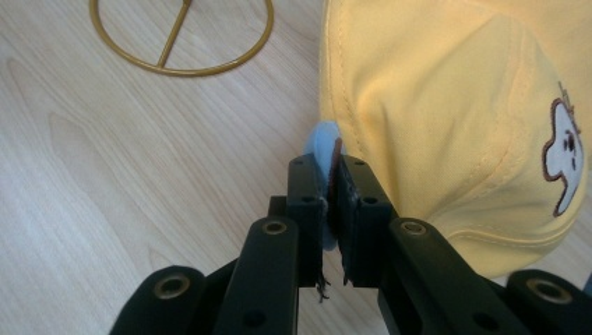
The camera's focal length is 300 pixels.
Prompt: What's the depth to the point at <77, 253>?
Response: 19.5 cm.

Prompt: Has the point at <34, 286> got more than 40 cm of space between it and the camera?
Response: No.

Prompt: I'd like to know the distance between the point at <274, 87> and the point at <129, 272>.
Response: 18.1 cm.

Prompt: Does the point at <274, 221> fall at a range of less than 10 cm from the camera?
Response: Yes.

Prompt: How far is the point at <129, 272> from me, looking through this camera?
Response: 19.6 cm.

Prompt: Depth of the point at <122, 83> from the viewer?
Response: 24.3 cm.

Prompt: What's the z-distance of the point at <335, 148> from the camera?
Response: 11.2 cm.

